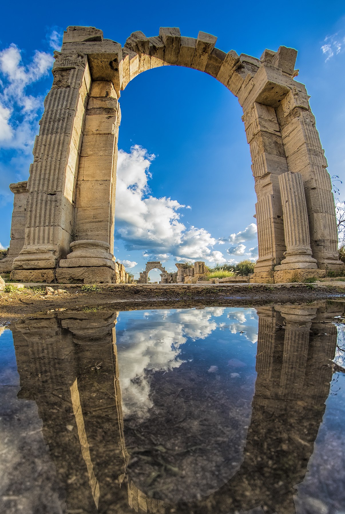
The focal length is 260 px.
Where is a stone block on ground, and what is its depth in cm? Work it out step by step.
Location: (86, 275)
Endpoints: (56, 275), (115, 275)
Size in the image = 115 − 56 = 59 px
Actual size ≈ 113.3 cm
Depth = focal length × actual size ÷ size in the image = 260 × 113.3 ÷ 59 = 499.3 cm
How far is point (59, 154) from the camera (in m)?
5.503
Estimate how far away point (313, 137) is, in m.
6.960
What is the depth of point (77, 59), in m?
6.014
